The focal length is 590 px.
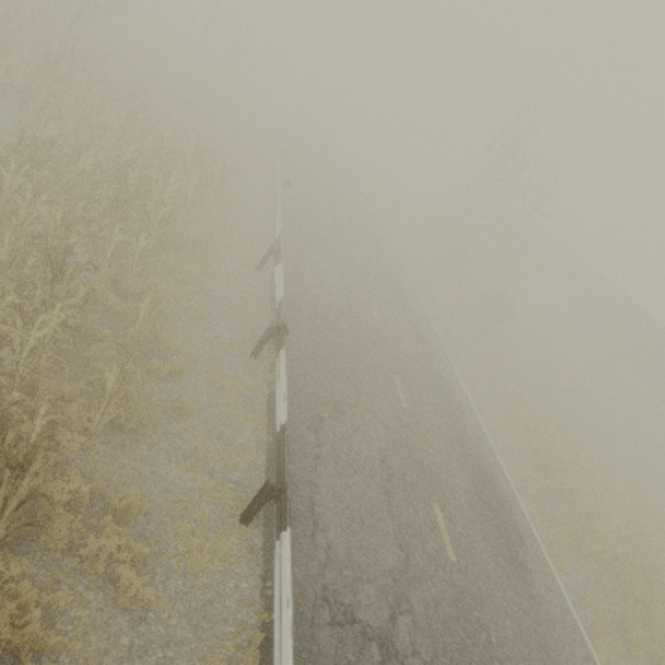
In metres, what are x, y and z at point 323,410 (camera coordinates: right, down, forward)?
(-0.12, 1.69, 13.05)

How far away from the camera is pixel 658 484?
25.3 meters

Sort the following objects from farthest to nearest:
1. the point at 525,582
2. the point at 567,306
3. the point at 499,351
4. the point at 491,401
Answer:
the point at 567,306 > the point at 499,351 > the point at 491,401 > the point at 525,582

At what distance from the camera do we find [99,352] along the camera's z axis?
34.7ft

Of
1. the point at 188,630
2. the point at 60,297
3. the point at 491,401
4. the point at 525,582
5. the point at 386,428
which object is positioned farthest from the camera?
the point at 491,401

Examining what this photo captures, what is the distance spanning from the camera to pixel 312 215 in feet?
86.2

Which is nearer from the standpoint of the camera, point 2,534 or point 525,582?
point 2,534

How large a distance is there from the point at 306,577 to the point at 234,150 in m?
22.4

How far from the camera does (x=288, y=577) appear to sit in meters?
7.59

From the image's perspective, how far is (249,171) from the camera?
2629 cm

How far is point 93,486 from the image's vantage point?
8102 millimetres

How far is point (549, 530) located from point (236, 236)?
41.8 feet

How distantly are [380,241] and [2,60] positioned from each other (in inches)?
684

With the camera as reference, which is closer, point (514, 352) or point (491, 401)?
point (491, 401)

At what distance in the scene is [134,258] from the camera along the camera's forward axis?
13.4m

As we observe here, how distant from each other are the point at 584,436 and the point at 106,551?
20863 millimetres

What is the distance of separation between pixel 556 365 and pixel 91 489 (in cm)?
2892

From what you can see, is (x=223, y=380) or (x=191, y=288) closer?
(x=223, y=380)

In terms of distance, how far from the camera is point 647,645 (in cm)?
1269
